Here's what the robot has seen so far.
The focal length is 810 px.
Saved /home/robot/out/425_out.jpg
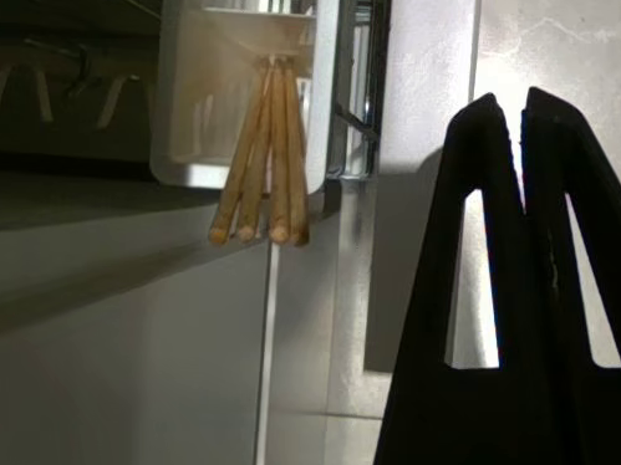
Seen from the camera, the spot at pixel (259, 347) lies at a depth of 518 mm.
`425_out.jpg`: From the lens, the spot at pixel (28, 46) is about 397 mm away.
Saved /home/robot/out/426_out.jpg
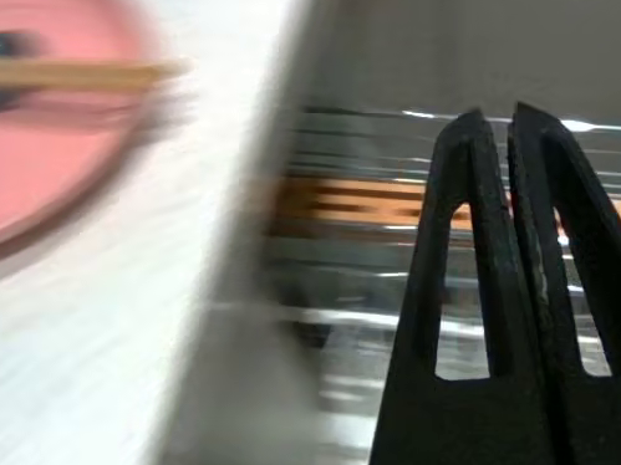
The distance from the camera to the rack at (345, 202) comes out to 709 mm.
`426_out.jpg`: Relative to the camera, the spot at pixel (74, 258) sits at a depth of 364 mm.
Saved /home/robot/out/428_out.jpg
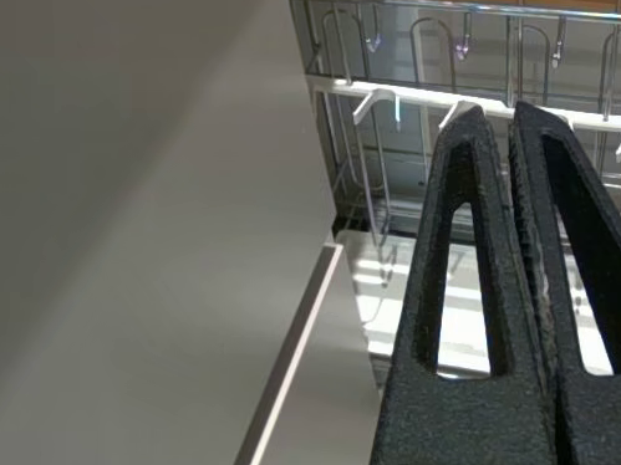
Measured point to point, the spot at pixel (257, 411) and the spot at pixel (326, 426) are 144 mm apart.
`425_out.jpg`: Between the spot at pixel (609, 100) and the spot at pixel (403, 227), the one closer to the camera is the spot at pixel (403, 227).
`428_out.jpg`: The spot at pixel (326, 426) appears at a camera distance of 642 mm.
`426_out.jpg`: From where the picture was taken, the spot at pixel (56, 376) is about 334 mm away.
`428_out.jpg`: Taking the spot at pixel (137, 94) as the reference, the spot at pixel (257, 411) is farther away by 186 mm.
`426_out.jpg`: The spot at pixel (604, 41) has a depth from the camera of 751 mm.
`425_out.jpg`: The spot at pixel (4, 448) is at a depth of 223 mm.
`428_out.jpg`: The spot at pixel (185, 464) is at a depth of 415 mm.
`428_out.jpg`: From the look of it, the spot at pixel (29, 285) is 284 mm from the camera.
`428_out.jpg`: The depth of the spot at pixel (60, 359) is 308 mm.
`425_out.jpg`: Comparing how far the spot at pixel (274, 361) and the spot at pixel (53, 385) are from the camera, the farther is the spot at pixel (274, 361).
